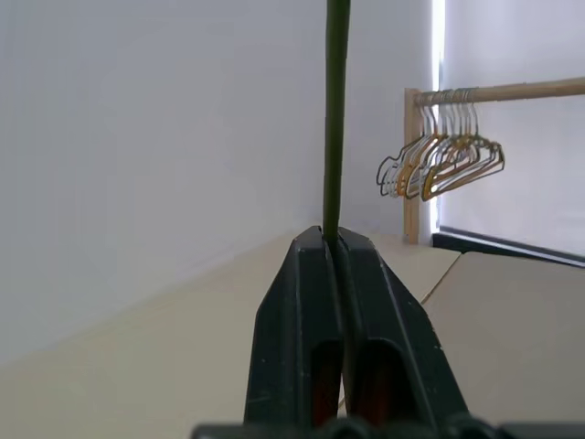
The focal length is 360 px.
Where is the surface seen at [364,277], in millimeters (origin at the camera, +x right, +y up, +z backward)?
(14, -11, -71)

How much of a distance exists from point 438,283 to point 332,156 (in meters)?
0.596

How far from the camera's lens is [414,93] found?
0.724 m

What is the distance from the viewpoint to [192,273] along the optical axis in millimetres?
658

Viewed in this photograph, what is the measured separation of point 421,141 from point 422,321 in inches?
28.54

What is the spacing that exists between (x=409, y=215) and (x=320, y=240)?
0.733 meters

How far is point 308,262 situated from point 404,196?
620 millimetres

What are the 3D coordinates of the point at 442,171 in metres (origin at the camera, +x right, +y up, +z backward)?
(0.289, 0.095, -0.690)

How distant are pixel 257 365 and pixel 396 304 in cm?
2.8

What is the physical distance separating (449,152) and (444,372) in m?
0.715

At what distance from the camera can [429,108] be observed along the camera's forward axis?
72.2cm

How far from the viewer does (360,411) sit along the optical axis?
2.68 inches

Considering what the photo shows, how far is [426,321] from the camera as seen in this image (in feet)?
0.221

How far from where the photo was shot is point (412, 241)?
2.600 ft

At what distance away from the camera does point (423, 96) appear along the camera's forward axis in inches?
28.33

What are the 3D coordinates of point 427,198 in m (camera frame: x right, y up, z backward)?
(0.239, 0.040, -0.636)

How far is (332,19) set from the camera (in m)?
0.064

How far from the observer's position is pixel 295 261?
75 mm
